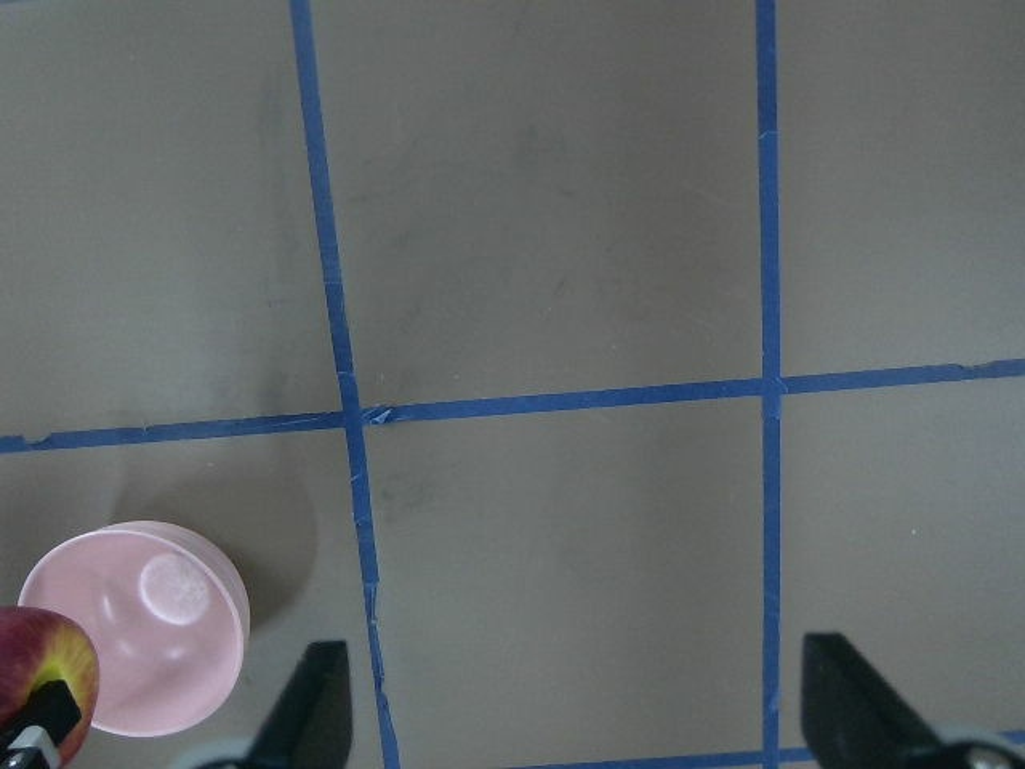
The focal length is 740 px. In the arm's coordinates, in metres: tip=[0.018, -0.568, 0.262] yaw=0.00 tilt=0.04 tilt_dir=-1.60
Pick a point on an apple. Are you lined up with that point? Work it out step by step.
Apple: at (44, 648)
Going straight down, the gripper lands at: (541, 425)
Offset right in the picture ≈ -0.215 m
Offset up in the picture ≈ -0.069 m
Picture right, in the arm's axes = (cos(yaw), sin(yaw)) = (cos(0.00), sin(0.00)) = (1.000, 0.000)
Picture up, in the arm's axes = (-sin(yaw), cos(yaw)) = (0.000, 1.000)
Move = offset right × picture right + offset up × picture up = -0.215 × (1.000, 0.000) + (-0.069) × (0.000, 1.000) = (-0.215, -0.069) m
Target = tip + move = (0.018, -0.568) + (-0.215, -0.069) = (-0.197, -0.637) m
Distance to move = √((-0.215)² + (-0.069)²) = 0.226 m
Lined up (within 0.02 m)? 0.226 ≥ 0.02, so no
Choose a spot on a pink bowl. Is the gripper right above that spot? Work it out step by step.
Pink bowl: at (154, 593)
Going straight down, the gripper lands at: (541, 425)
Offset right in the picture ≈ -0.231 m
Offset up in the picture ≈ -0.098 m
Picture right, in the arm's axes = (cos(yaw), sin(yaw)) = (cos(0.00), sin(0.00)) = (1.000, 0.000)
Picture up, in the arm's axes = (-sin(yaw), cos(yaw)) = (0.000, 1.000)
Move = offset right × picture right + offset up × picture up = -0.231 × (1.000, 0.000) + (-0.098) × (0.000, 1.000) = (-0.231, -0.098) m
Target = tip + move = (0.018, -0.568) + (-0.231, -0.098) = (-0.213, -0.666) m
Distance to move = √((-0.231)² + (-0.098)²) = 0.251 m
Lined up (within 0.02 m)? 0.251 ≥ 0.02, so no
